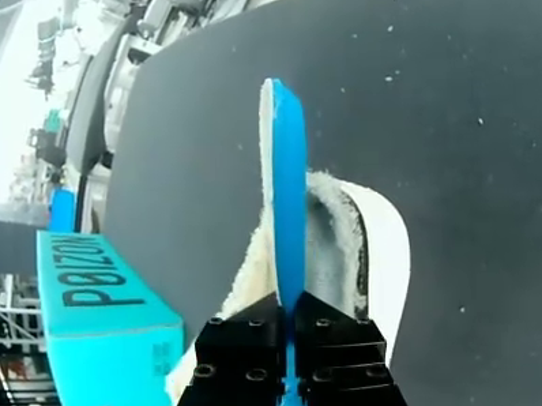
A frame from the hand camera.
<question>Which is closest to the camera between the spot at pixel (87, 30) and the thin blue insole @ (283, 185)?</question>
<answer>the thin blue insole @ (283, 185)</answer>
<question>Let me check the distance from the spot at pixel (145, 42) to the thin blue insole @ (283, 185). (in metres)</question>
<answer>1.281 m</answer>
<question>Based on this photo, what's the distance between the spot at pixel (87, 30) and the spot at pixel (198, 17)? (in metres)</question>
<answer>3.046 m</answer>
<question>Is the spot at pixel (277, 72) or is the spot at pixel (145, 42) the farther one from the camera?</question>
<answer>the spot at pixel (145, 42)</answer>
